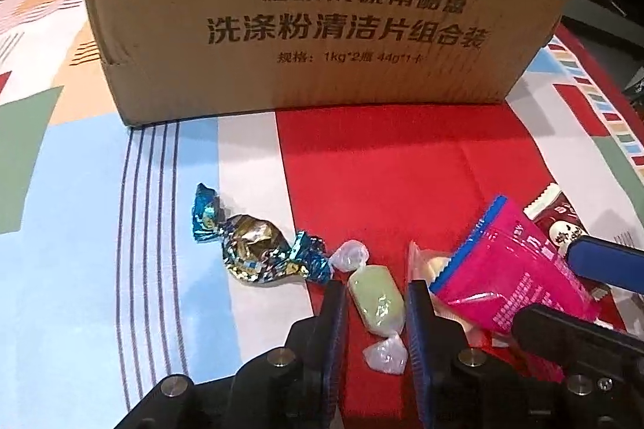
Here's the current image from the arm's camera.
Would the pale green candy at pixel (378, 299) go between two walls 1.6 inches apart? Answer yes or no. Yes
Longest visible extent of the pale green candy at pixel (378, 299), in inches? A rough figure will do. 1 inch
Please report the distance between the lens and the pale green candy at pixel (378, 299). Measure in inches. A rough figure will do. 5 inches
